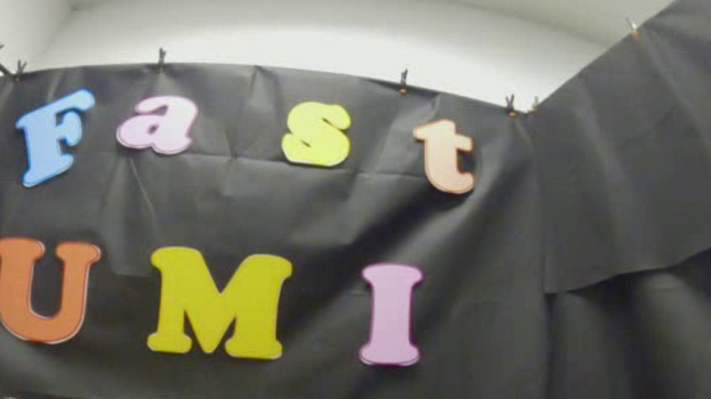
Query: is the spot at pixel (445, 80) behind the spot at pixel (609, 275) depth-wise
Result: Yes
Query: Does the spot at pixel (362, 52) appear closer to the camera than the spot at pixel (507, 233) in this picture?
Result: No
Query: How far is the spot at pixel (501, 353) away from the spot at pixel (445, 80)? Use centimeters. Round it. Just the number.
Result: 112
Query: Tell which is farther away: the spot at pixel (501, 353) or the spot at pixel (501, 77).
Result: spot at pixel (501, 77)
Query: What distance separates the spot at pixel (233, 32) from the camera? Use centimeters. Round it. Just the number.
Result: 192
